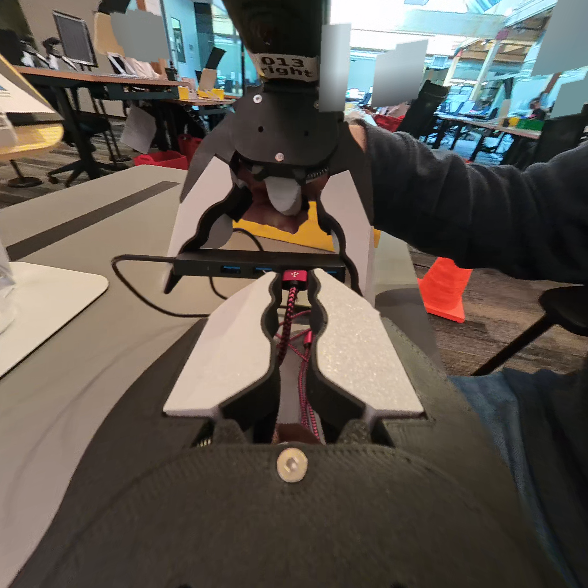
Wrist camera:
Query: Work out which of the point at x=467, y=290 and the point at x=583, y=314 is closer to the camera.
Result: point at x=583, y=314
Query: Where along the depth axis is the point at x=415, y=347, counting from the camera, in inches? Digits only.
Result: 3.2
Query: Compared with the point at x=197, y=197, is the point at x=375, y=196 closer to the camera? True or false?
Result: false
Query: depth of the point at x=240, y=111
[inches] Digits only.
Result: 6.5
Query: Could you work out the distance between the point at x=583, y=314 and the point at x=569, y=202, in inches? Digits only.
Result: 4.6
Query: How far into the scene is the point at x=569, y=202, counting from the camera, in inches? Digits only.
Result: 10.0
